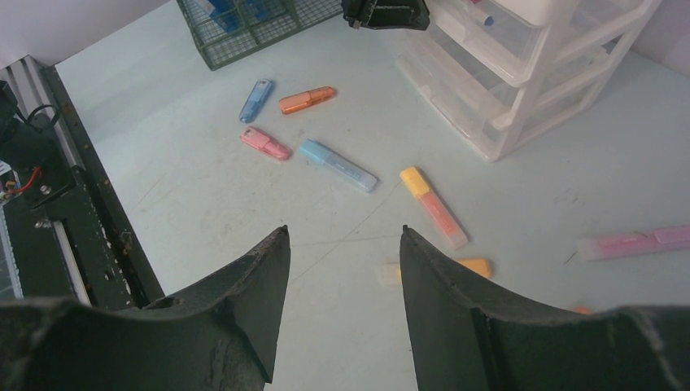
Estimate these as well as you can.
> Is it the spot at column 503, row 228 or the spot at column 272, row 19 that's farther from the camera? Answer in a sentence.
The spot at column 272, row 19 lies farther out.
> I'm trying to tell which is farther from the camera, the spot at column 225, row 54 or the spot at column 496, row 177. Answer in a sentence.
The spot at column 225, row 54 is the more distant one.
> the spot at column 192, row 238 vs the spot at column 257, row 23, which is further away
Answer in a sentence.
The spot at column 257, row 23 is more distant.
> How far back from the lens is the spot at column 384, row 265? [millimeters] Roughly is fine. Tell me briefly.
Around 403 millimetres.
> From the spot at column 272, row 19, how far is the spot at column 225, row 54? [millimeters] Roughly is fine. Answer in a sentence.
The distance is about 115 millimetres.
